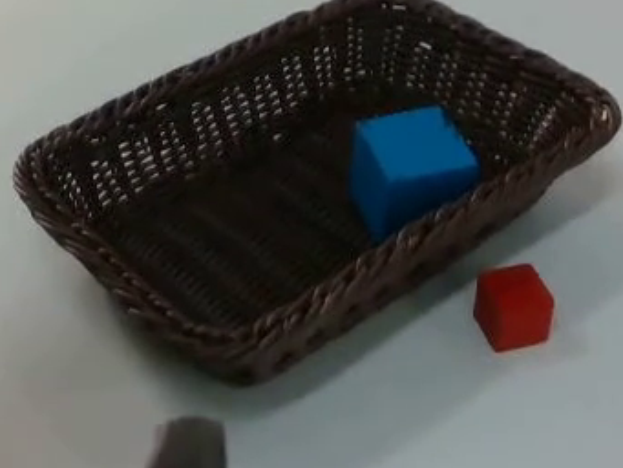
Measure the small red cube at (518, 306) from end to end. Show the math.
Physical size ≈ 4.0 cm
Edges: (474, 316), (552, 299)
Apparent size = sqrt((552 - 474)^2 + (316 - 299)^2) = 80 px
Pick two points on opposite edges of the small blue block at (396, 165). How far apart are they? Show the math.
Physical size ≈ 6.6 cm
Edges: (351, 192), (458, 131)
Apparent size = sqrt((458 - 351)^2 + (192 - 131)^2) = 123 px
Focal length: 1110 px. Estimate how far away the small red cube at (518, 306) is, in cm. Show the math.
Depth = focal length * physical size / apparent size = 1110 * 4.0 / 80 = 55.5 cm
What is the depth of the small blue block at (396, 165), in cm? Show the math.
Depth = focal length * physical size / apparent size = 1110 * 6.6 / 123 = 59.6 cm
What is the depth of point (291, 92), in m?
0.678
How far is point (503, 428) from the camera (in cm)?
51.5
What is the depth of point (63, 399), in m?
0.539
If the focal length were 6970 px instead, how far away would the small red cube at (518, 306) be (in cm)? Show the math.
Depth = focal length * physical size / apparent size = 6970 * 4.0 / 80 = 348.5 cm
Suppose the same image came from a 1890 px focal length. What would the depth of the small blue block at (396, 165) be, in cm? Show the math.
Depth = focal length * physical size / apparent size = 1890 * 6.6 / 123 = 101.4 cm
